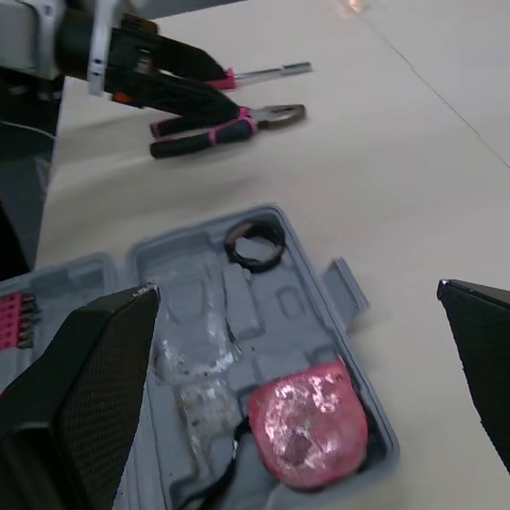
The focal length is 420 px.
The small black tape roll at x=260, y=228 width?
Around 44mm across.

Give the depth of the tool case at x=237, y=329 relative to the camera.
It's 264mm away.

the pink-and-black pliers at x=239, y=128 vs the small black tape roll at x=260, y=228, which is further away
The farther one is the pink-and-black pliers.

